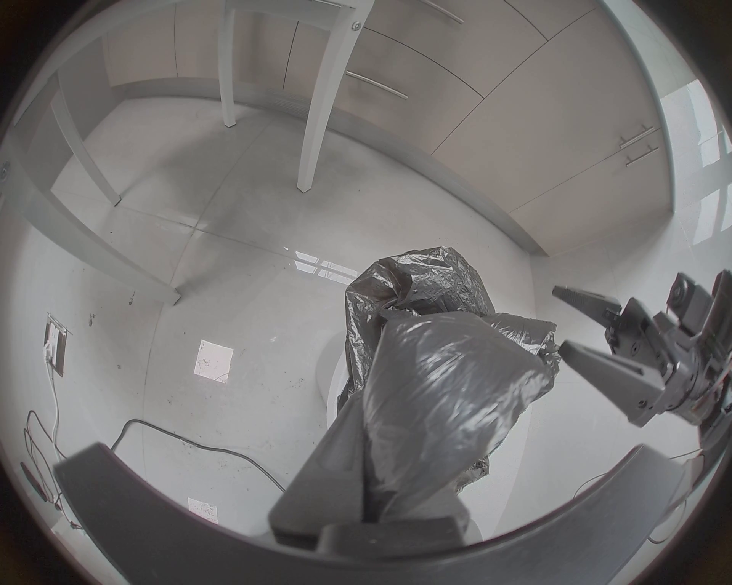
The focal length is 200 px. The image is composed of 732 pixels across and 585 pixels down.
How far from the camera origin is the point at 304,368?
1.159ft

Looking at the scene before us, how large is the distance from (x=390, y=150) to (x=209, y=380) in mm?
771

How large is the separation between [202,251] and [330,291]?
27.8 cm

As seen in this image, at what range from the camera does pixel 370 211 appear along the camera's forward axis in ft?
1.62

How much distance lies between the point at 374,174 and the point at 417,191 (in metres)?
0.15

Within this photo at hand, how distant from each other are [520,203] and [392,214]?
48.0cm

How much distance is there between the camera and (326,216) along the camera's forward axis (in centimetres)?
44.2

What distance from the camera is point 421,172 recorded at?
0.61 m

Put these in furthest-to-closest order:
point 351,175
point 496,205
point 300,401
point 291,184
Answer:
point 496,205
point 351,175
point 291,184
point 300,401

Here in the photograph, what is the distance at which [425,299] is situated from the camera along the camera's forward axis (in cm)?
11.7

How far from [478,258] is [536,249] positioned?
513 mm

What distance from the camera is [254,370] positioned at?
0.32 metres

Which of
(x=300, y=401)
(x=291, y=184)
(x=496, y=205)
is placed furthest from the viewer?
(x=496, y=205)

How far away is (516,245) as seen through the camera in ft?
2.69

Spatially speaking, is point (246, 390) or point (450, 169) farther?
point (450, 169)

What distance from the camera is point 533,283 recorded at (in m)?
0.81

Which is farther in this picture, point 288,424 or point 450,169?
point 450,169

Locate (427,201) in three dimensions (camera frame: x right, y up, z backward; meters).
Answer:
(0.201, 0.295, -0.597)

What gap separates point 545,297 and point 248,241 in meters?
1.18

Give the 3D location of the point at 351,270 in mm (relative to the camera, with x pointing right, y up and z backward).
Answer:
(-32, 46, -437)

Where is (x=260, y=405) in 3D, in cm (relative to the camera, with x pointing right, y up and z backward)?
(-19.2, -21.0, -30.4)

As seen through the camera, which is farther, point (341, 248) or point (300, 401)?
point (341, 248)

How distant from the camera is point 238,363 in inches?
12.13
